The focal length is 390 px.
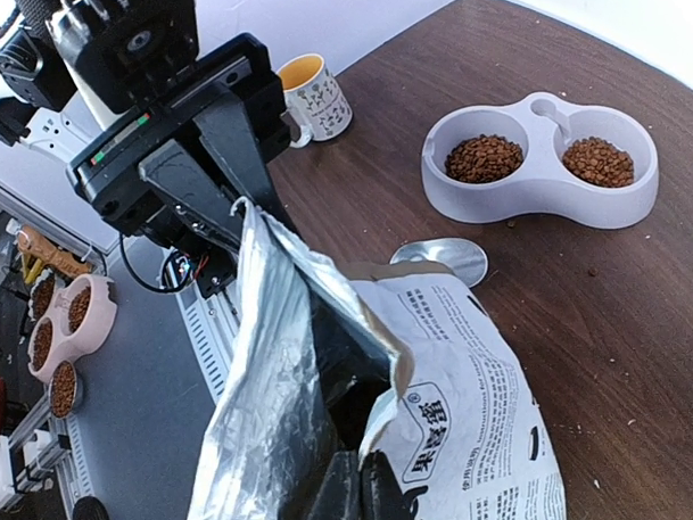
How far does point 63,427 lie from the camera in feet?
1.852

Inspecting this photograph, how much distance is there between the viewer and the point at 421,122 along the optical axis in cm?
54.3

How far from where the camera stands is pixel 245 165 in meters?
0.135

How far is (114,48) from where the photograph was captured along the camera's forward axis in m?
0.074

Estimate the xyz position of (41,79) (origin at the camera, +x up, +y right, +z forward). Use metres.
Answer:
(0.105, -0.178, 0.159)

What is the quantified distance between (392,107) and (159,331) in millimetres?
516

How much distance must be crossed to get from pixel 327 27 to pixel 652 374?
756mm

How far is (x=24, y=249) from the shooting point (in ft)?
2.008

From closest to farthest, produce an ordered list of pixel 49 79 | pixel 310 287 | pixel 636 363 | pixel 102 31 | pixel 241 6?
1. pixel 102 31
2. pixel 310 287
3. pixel 49 79
4. pixel 636 363
5. pixel 241 6

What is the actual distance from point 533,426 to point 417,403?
0.245 feet

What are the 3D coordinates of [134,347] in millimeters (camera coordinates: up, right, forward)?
(-147, -357, 573)

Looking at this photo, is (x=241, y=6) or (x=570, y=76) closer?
(x=570, y=76)

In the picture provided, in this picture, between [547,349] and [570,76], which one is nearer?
[547,349]

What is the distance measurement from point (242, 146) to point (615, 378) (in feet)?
1.253

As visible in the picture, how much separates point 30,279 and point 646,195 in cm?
121.2

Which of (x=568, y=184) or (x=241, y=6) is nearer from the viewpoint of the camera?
(x=568, y=184)

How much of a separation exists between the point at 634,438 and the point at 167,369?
60.2 centimetres

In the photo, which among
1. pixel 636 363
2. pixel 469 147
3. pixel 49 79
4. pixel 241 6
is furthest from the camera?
pixel 241 6

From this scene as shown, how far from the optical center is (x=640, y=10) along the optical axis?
39.4cm

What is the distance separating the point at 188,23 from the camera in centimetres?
9.0

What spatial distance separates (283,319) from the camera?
126 mm

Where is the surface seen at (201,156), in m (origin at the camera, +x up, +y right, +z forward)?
(0.041, -0.057, 0.142)

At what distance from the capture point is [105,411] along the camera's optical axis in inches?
21.33
